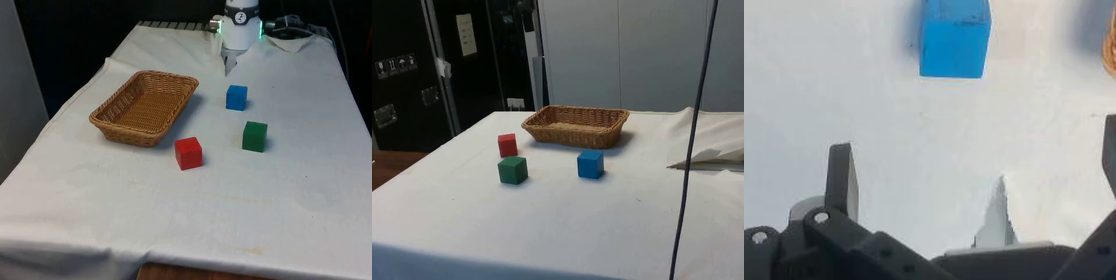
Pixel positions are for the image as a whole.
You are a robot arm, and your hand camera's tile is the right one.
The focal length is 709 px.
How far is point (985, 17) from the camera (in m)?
0.53
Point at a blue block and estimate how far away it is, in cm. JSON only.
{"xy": [955, 29], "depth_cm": 52.5}
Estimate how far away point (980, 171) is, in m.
0.69
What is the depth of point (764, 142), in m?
0.67
